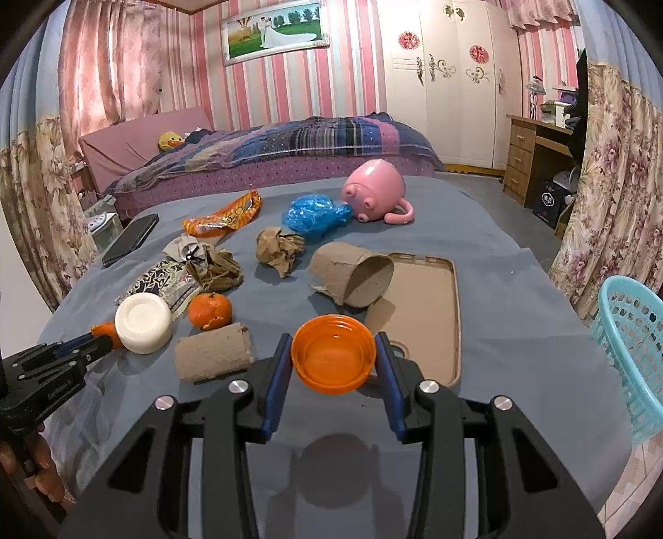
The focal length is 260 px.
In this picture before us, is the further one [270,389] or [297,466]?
[297,466]

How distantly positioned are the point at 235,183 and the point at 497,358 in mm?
1335

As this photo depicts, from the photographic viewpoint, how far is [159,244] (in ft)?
1.080

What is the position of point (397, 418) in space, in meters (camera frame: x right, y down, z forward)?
(0.020, 0.045, 0.068)

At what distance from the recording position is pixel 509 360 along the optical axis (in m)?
0.150

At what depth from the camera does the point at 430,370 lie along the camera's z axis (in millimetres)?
156

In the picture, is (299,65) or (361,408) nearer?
(361,408)

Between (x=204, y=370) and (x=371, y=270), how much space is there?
0.475 ft

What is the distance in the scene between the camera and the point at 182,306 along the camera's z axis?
0.225m

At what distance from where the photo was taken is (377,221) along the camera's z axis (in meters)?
0.340

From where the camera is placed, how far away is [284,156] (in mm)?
1130

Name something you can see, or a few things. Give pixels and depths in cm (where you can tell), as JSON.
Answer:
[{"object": "peel", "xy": [104, 331]}, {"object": "orange bottle cap", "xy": [334, 359], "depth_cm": 11.3}, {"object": "beige phone case", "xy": [423, 307], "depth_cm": 20.4}, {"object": "teal basket", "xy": [630, 348]}, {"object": "pink mug", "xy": [375, 191], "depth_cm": 31.2}, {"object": "blue plastic bag", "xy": [315, 214], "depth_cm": 28.0}]

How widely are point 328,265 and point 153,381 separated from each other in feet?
0.583

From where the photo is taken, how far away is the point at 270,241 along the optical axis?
0.247m

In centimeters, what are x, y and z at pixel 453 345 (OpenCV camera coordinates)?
(9.1, 5.5, 17.0)

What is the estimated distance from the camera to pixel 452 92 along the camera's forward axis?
184.4cm

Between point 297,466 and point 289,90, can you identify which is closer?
point 297,466

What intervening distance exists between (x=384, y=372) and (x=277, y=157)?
1.231 metres
